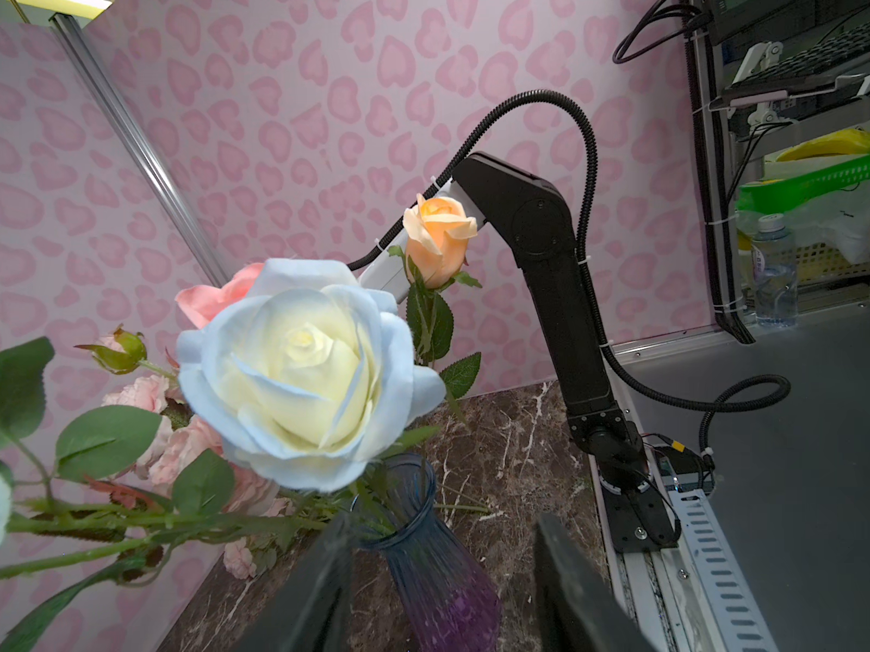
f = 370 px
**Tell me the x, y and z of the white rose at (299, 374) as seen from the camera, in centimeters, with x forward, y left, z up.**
[11.5, 4.5, -1.5]

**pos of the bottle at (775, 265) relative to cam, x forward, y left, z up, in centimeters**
[60.3, -55.1, 9.1]

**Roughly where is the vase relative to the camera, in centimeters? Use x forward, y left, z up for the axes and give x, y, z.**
[37.2, -0.3, -25.0]

